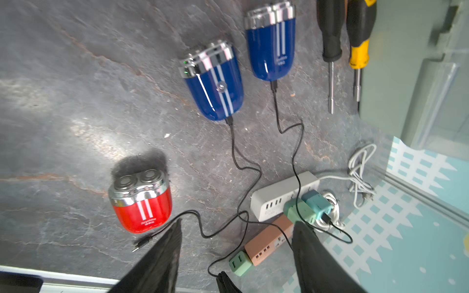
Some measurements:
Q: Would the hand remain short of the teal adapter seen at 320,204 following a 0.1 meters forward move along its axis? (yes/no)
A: yes
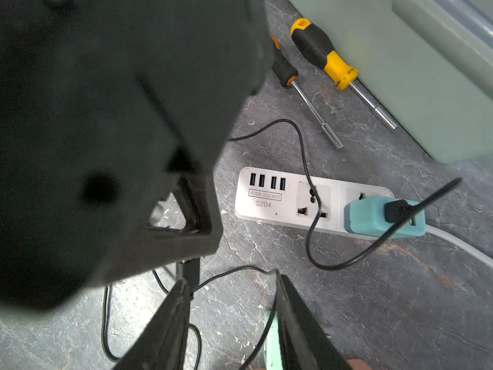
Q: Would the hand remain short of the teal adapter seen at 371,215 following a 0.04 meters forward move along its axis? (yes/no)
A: yes
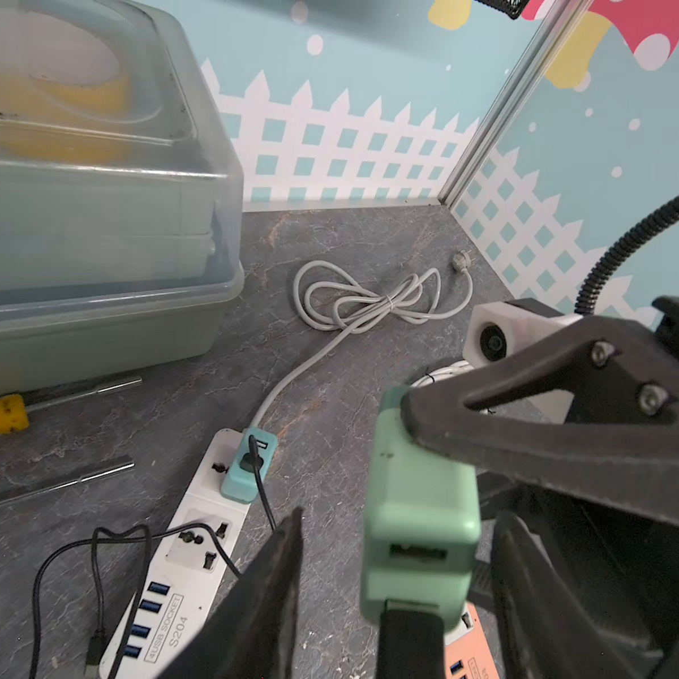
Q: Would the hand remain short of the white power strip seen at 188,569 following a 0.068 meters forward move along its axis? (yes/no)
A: yes
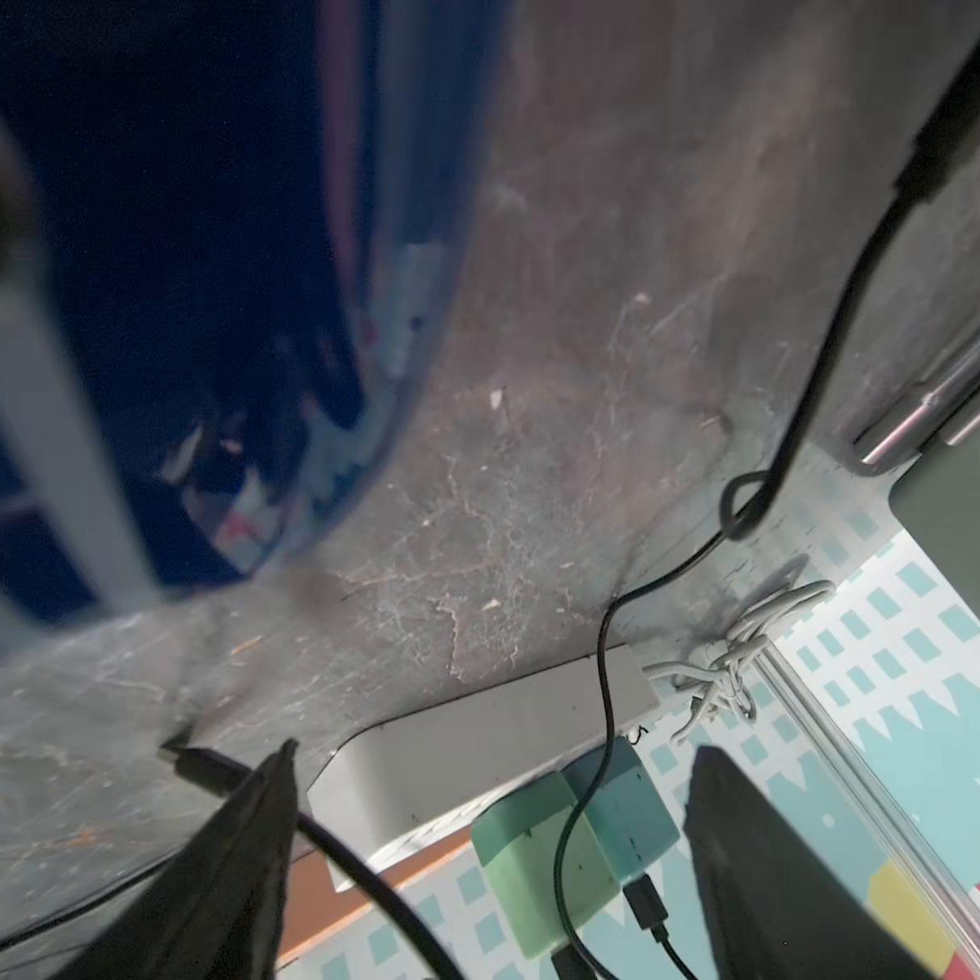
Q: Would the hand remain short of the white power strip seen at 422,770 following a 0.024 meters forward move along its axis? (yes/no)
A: yes
